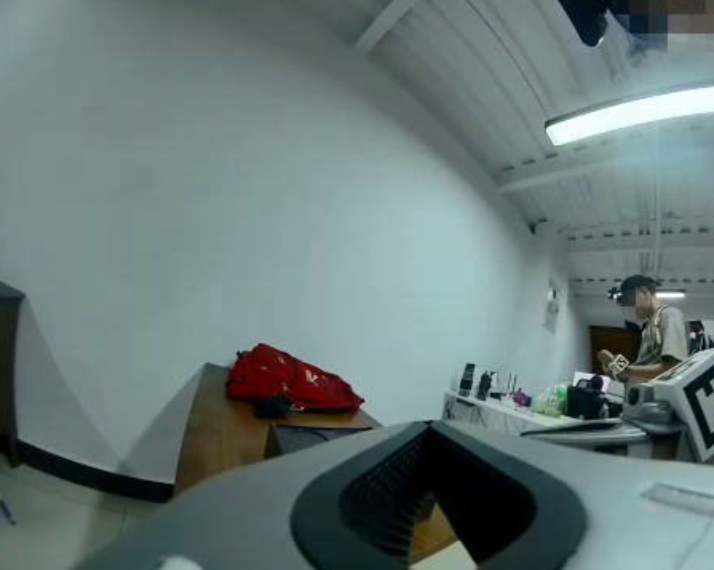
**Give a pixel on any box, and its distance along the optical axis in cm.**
x=323, y=431, 47.5 cm

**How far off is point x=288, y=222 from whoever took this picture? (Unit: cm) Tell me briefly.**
Around 113.7 cm.

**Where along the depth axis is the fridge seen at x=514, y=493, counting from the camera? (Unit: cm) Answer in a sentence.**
I can't tell, because I don't see any fridge.

